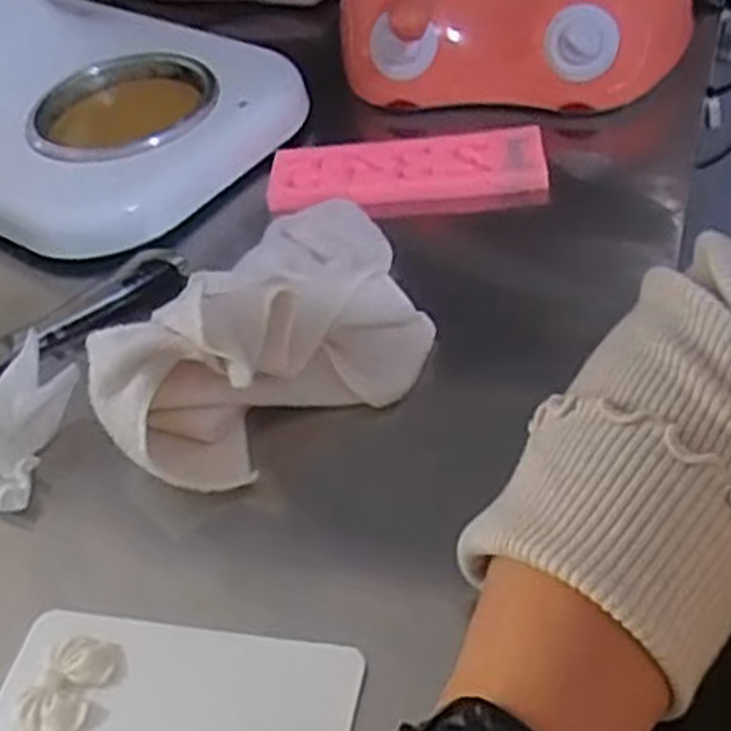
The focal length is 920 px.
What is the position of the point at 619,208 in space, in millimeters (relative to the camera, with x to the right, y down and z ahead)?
(188, -116, 668)

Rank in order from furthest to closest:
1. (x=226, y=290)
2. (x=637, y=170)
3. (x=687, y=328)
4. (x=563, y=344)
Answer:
(x=563, y=344) > (x=637, y=170) > (x=226, y=290) > (x=687, y=328)

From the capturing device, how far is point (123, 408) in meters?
0.429

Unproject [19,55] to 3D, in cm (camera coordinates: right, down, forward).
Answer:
(-25.6, -22.9, 68.4)

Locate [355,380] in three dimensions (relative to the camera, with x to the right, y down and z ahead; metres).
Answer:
(-0.005, 0.007, 0.454)

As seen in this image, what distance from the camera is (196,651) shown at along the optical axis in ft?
1.226

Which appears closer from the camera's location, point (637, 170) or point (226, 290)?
point (226, 290)

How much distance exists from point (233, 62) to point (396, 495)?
0.382 m

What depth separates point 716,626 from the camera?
307mm

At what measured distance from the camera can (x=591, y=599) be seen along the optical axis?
0.956ft

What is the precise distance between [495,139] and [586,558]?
1.134 feet

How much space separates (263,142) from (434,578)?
432mm

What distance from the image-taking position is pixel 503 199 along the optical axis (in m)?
0.564

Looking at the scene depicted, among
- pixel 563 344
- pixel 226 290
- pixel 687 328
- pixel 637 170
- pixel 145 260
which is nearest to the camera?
pixel 687 328

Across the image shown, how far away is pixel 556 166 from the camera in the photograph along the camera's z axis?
62.4cm

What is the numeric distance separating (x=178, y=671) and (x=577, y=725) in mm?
167

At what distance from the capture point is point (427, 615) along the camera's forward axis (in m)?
0.851

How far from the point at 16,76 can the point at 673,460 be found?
22.65 inches

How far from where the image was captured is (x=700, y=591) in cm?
30.2

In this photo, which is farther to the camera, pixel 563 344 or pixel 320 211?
pixel 563 344

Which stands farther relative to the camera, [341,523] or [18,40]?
[341,523]

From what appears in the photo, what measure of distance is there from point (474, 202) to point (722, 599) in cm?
32.0

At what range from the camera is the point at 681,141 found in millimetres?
630
